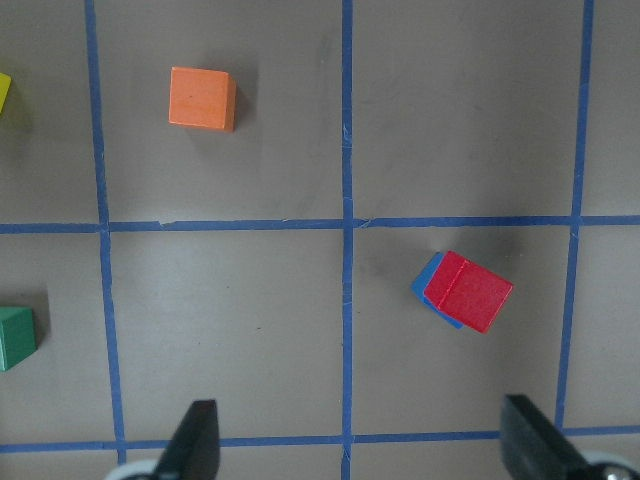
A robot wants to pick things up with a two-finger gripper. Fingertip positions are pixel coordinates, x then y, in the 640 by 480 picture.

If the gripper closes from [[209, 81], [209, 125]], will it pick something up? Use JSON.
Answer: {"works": false, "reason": "too_narrow"}

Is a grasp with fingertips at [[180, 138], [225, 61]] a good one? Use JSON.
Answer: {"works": true}

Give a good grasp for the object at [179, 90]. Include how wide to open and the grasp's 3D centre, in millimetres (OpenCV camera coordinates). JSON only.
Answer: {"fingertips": [[167, 99], [245, 107]], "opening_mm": 72, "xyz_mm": [-108, -128, 436]}

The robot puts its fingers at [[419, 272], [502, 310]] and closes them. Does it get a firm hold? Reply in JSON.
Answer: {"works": true}

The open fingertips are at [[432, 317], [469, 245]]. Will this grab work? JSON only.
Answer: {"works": true}

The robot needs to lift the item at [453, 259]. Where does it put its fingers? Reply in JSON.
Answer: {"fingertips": [[447, 327], [478, 247]]}

